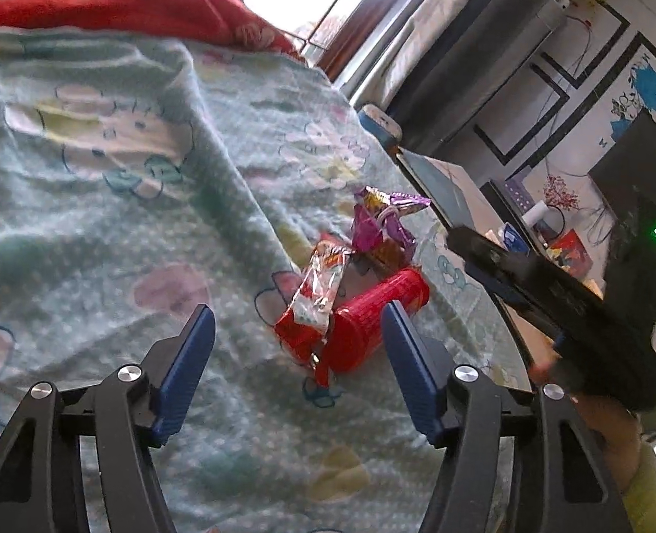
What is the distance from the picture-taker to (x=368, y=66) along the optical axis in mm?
1675

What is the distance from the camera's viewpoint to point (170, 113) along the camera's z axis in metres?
0.181

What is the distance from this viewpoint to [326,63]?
172.6 cm

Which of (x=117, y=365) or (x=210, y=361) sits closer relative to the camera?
(x=117, y=365)

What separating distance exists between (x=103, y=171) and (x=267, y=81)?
233 millimetres

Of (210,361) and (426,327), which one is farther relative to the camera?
(426,327)

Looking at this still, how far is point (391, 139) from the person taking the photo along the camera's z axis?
1717mm

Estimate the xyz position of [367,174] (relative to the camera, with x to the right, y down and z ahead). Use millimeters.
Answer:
(41, -92, 312)

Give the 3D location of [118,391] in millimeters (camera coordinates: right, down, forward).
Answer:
(-48, 31, 60)

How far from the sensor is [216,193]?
16.9cm

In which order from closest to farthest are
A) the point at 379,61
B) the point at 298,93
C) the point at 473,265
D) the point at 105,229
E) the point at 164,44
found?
the point at 105,229, the point at 473,265, the point at 164,44, the point at 298,93, the point at 379,61

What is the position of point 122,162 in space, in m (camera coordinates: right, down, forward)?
(-0.111, -0.055, 0.143)

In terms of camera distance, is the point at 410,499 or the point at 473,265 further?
the point at 473,265

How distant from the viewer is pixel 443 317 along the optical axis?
0.260m

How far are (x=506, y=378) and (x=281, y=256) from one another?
0.875 ft

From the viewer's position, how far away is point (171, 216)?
0.490 feet

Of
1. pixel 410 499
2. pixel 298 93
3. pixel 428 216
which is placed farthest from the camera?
pixel 428 216

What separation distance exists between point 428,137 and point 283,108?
7.110 ft

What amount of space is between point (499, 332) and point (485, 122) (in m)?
2.381

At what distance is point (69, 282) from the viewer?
0.098 metres

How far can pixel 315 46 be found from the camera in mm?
1625

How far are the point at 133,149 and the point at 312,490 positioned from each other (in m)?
0.202

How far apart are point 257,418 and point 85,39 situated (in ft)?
0.973
